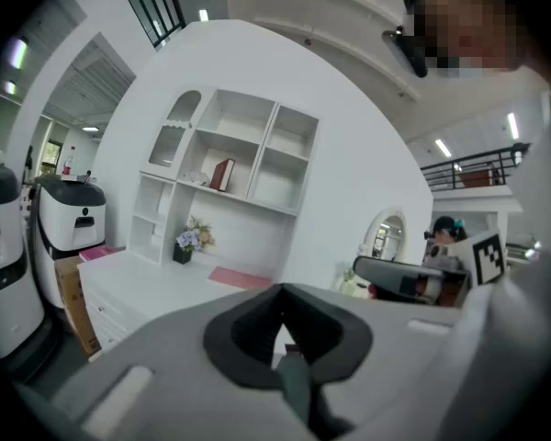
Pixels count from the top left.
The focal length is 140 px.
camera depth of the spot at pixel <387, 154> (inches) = 44.6
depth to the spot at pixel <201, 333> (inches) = 1.7
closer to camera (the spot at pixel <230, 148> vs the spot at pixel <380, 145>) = spot at pixel <230, 148>
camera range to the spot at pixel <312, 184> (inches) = 40.4
